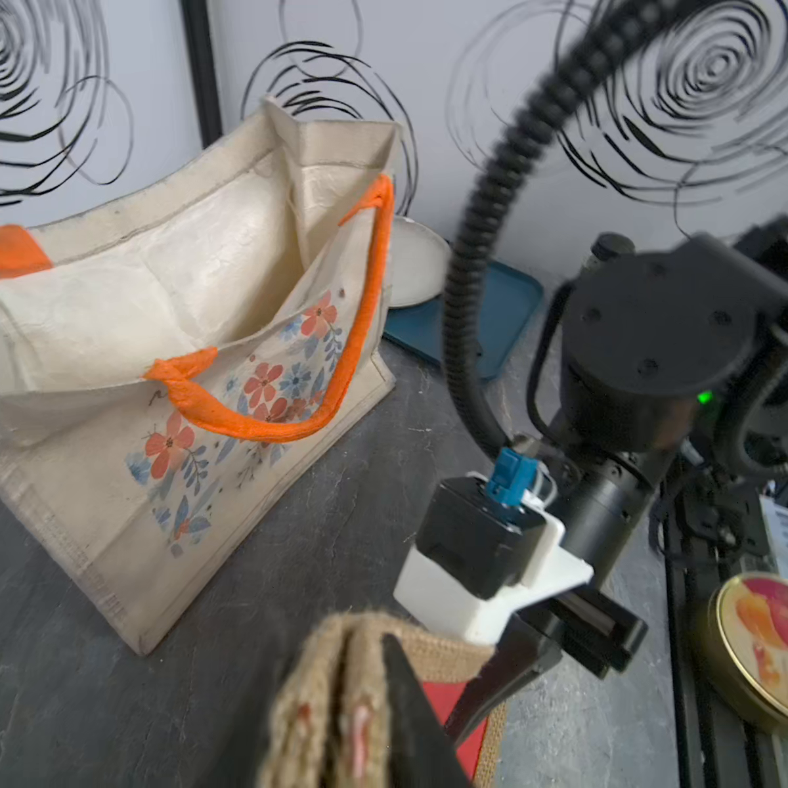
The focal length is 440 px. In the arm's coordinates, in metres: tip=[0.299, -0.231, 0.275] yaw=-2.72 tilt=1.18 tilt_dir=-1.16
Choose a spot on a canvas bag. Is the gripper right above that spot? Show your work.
Canvas bag: pixel (152, 326)
Going straight down, the gripper lands at: (334, 647)
Gap right in the image ≈ -0.134 m
Gap up in the image ≈ 0.233 m
Image right, in the arm's axes = (cos(yaw), sin(yaw)) = (cos(-2.72), sin(-2.72)) = (-0.912, -0.409)
Image up, in the arm's axes = (-sin(yaw), cos(yaw)) = (0.409, -0.912)
Move = gap right × image right + gap up × image up = -0.134 × (-0.912, -0.409) + 0.233 × (0.409, -0.912) = (0.218, -0.158) m
New position = tip + move = (0.299, -0.231) + (0.218, -0.158) = (0.517, -0.389) m
Distance to move = √(0.218² + (-0.158)²) = 0.269 m
Lined up (within 0.02 m)? 0.269 ≥ 0.02, so no
